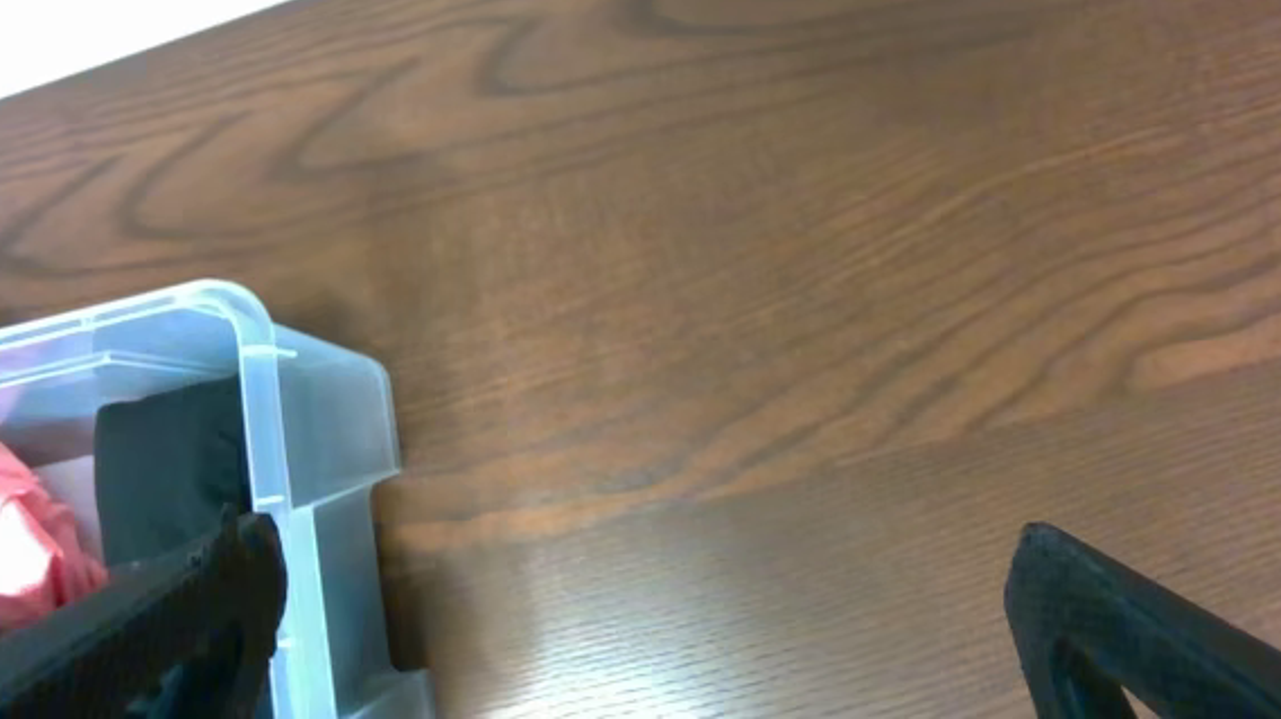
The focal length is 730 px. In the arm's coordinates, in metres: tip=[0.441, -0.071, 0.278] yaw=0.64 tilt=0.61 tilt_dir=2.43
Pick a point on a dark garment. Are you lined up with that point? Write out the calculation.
Dark garment: pixel (168, 436)
Spot straight below the gripper: (730, 473)
Error right in the image ≈ -0.275 m
Error up in the image ≈ 0.015 m
Image right, in the arm's axes = (cos(yaw), sin(yaw)) = (cos(0.64), sin(0.64)) = (0.802, 0.597)
Image up, in the arm's axes = (-sin(yaw), cos(yaw)) = (-0.597, 0.802)
Move = error right × image right + error up × image up = -0.275 × (0.802, 0.597) + 0.015 × (-0.597, 0.802) = (-0.230, -0.152) m
New position = tip + move = (0.441, -0.071) + (-0.230, -0.152) = (0.211, -0.223) m
Length of the move = √((-0.230)² + (-0.152)²) = 0.276 m
Lined up (within 0.02 m)? 0.276 ≥ 0.02, so no
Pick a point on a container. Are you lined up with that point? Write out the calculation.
Container: pixel (28, 377)
Spot straight below the gripper: (730, 473)
Error right in the image ≈ -0.311 m
Error up in the image ≈ 0.042 m
Image right, in the arm's axes = (cos(yaw), sin(yaw)) = (cos(0.64), sin(0.64)) = (0.802, 0.597)
Image up, in the arm's axes = (-sin(yaw), cos(yaw)) = (-0.597, 0.802)
Move = error right × image right + error up × image up = -0.311 × (0.802, 0.597) + 0.042 × (-0.597, 0.802) = (-0.274, -0.152) m
New position = tip + move = (0.441, -0.071) + (-0.274, -0.152) = (0.167, -0.223) m
Length of the move = √((-0.274)² + (-0.152)²) = 0.313 m
Lined up (within 0.02 m)? 0.313 ≥ 0.02, so no
